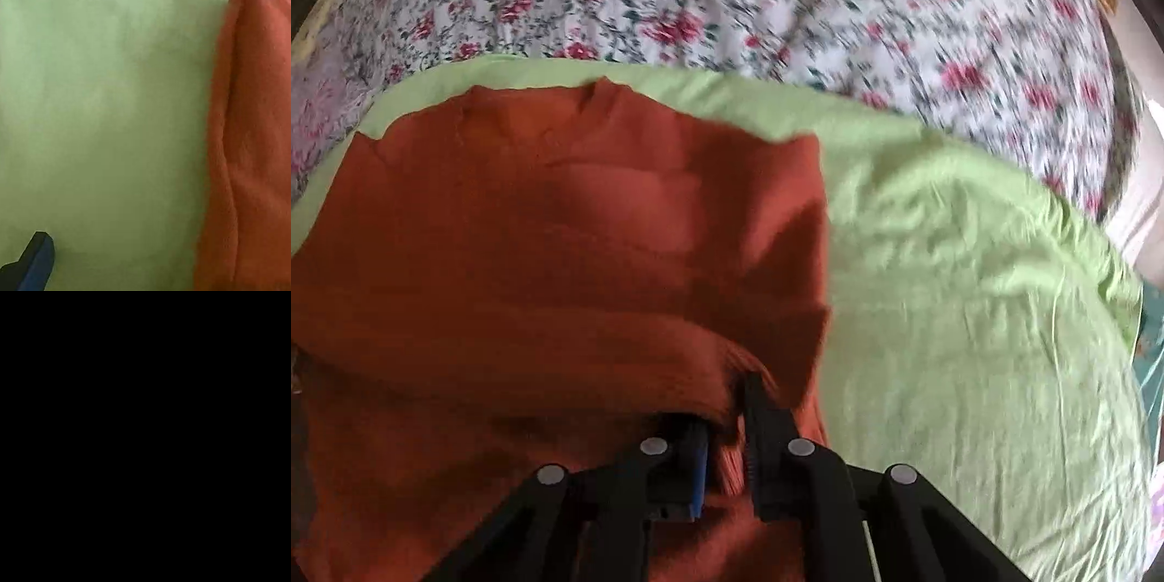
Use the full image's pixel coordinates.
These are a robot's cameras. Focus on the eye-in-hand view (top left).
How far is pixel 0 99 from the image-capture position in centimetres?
15.3

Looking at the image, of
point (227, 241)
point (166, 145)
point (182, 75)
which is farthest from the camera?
point (182, 75)

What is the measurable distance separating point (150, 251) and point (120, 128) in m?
0.065

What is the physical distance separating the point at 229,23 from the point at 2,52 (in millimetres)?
149

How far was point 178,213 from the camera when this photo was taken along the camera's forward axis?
0.413 ft

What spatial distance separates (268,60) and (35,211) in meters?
0.139

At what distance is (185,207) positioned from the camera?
127mm

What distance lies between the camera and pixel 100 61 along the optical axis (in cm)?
17.1

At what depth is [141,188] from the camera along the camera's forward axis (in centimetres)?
13.1

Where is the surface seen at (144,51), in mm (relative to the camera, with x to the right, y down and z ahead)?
(0, -61, 177)

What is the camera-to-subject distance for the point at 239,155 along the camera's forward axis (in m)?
0.120

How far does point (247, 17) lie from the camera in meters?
0.155

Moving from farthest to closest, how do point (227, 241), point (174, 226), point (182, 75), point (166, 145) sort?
1. point (182, 75)
2. point (166, 145)
3. point (174, 226)
4. point (227, 241)

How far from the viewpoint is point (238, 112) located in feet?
0.431

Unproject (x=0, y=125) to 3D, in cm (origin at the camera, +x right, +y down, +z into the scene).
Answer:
(-8.1, -1.2, 14.5)

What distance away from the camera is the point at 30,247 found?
0.316ft

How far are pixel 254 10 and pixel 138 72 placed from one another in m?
0.083

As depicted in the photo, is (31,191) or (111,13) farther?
(111,13)

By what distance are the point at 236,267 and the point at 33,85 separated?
0.471ft

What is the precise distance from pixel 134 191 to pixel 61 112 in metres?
0.060

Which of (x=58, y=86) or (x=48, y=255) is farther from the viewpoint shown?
(x=58, y=86)

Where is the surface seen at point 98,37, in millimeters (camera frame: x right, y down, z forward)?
(-31, -72, 179)
